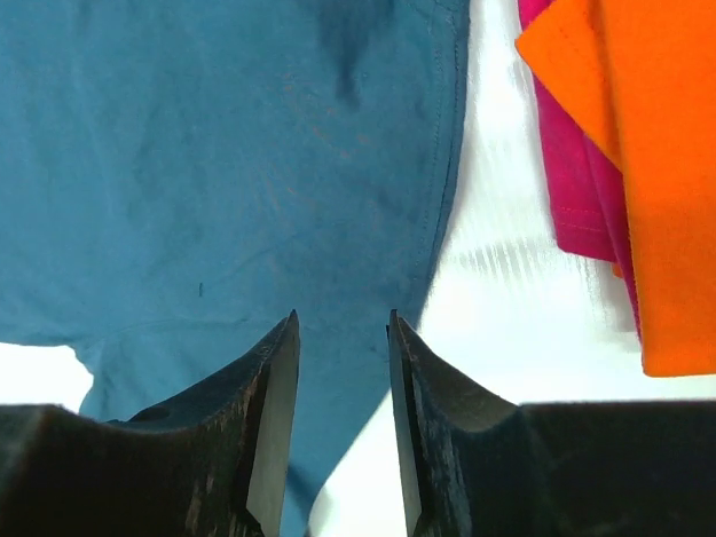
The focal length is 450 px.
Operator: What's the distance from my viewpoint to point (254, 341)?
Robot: 254mm.
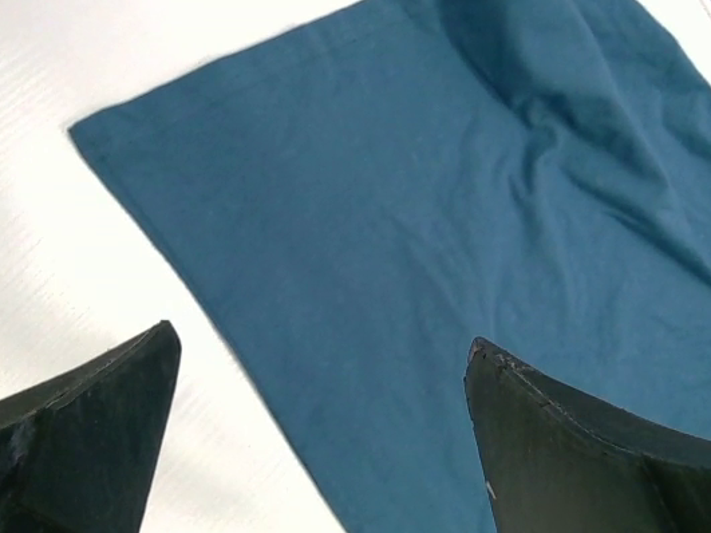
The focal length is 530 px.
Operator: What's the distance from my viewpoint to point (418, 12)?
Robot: 339mm.
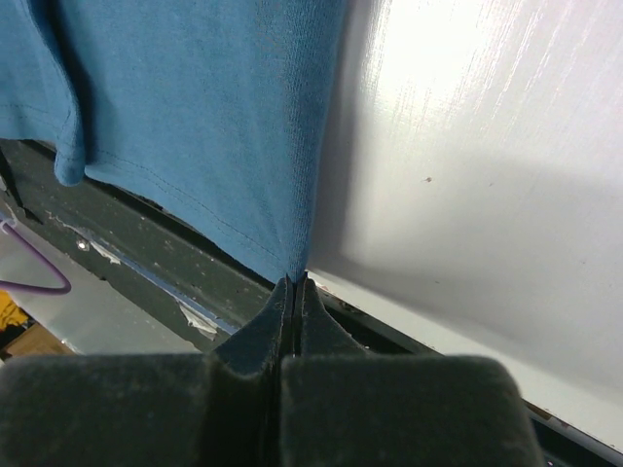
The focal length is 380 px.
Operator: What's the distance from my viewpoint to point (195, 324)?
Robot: 267mm.
